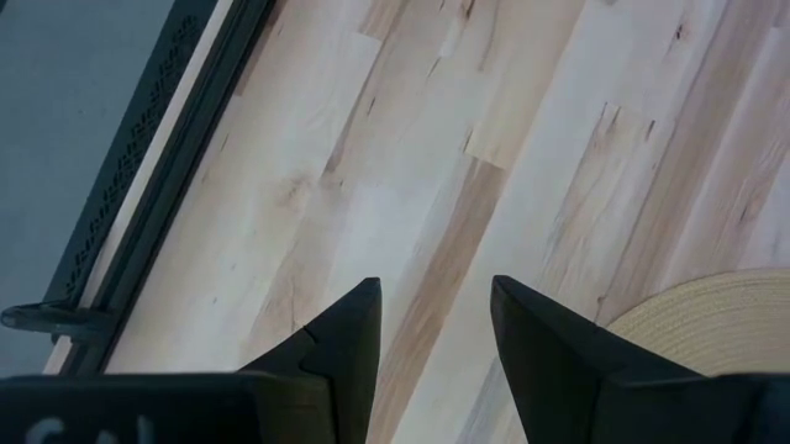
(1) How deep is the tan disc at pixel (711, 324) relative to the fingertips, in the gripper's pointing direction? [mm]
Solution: 147
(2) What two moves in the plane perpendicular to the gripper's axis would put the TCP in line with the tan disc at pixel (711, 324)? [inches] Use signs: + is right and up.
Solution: 8.4, -4.2
